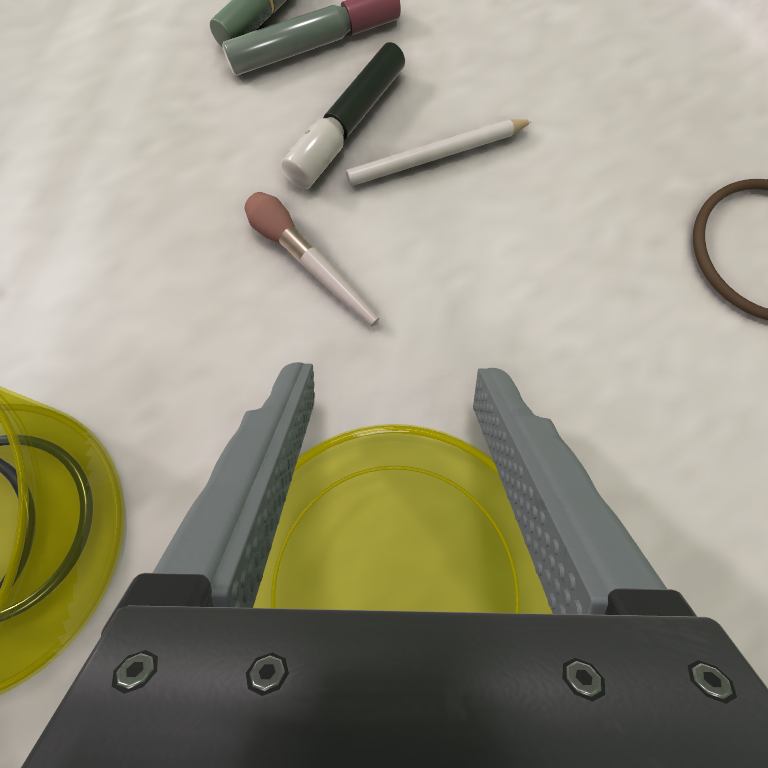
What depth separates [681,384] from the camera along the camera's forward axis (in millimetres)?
193

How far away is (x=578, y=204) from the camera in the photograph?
219mm

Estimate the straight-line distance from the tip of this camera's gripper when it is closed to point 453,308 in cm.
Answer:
5.7

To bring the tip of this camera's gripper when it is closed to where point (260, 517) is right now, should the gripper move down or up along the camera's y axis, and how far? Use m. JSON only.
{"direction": "down", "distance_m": 0.027}

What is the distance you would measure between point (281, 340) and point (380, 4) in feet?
0.640

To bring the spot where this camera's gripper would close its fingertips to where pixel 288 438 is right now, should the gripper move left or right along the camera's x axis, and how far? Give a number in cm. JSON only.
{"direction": "left", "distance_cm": 3.0}

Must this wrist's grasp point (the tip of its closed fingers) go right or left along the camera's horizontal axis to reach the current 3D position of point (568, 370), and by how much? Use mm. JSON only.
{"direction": "right", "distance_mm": 76}

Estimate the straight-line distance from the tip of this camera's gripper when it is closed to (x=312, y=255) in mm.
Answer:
74

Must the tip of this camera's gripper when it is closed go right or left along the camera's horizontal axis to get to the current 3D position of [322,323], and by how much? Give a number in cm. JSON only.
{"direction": "left", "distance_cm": 3.2}

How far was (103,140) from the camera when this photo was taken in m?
0.229

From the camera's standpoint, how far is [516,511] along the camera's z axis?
11.4 cm

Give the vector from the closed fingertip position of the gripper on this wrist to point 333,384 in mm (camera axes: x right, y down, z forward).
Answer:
(-26, 0, 23)

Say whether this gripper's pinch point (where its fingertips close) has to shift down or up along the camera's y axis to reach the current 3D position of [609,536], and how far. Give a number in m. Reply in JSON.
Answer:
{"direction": "down", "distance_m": 0.029}

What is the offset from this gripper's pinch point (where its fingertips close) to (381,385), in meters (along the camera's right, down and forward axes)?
(-0.005, 0.000, 0.023)

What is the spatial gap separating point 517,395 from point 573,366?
0.209 feet

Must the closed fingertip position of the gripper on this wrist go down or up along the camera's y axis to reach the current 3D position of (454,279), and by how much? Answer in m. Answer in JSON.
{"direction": "up", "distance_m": 0.049}

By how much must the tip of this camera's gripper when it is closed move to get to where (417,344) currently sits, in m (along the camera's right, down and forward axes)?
(0.011, -0.018, 0.029)

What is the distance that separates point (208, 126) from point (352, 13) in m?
0.098

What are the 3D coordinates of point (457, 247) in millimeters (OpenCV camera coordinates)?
(35, -65, 213)

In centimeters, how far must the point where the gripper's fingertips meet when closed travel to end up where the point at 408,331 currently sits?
4.0
